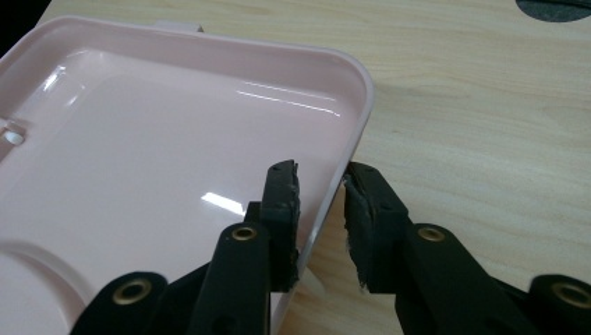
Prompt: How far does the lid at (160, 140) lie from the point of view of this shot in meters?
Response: About 0.183 metres

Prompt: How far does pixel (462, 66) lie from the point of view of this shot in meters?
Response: About 0.198 metres

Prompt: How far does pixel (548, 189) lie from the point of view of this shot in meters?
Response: About 0.162 metres

